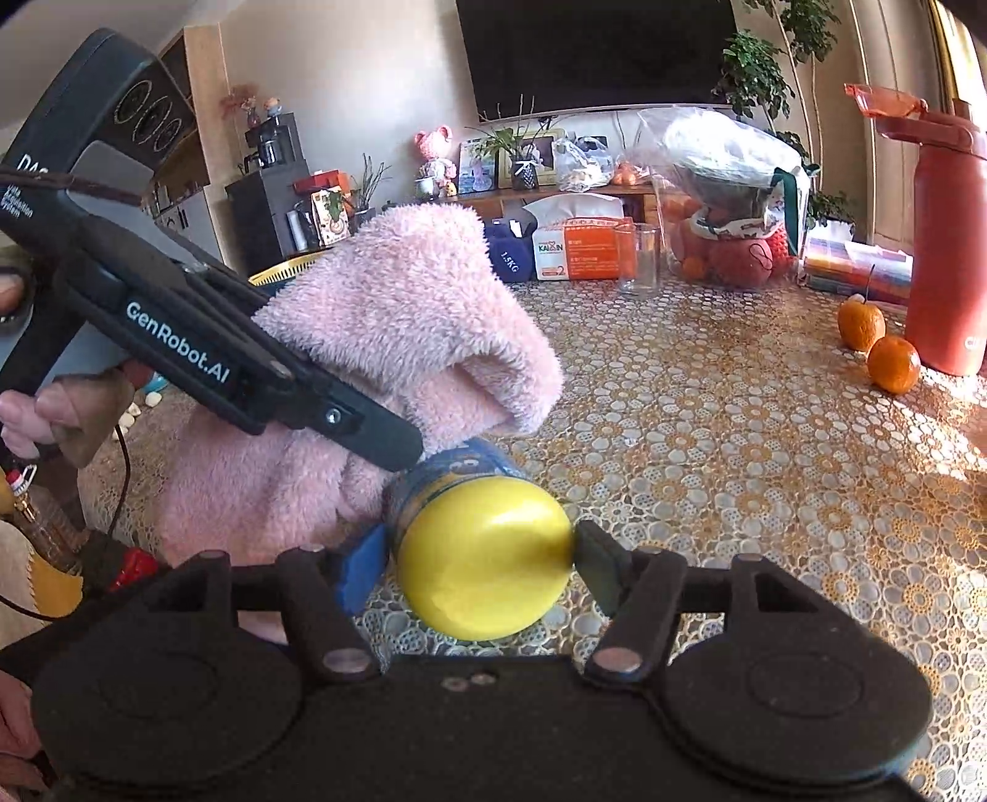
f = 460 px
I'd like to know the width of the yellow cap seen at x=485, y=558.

5.1 centimetres

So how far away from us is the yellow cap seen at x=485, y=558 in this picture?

12.1 centimetres

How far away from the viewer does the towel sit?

13.8 centimetres

